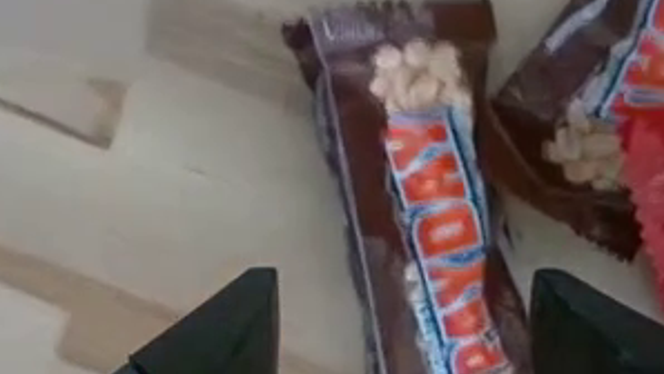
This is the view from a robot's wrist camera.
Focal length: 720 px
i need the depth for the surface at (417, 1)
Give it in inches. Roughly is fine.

Around 6in

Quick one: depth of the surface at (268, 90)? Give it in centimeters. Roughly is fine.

Around 16cm

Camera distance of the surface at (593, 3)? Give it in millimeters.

Around 139mm

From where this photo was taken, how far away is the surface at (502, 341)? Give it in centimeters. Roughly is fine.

Around 15cm

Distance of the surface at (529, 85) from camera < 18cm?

Yes

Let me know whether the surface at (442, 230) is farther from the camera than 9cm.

Yes

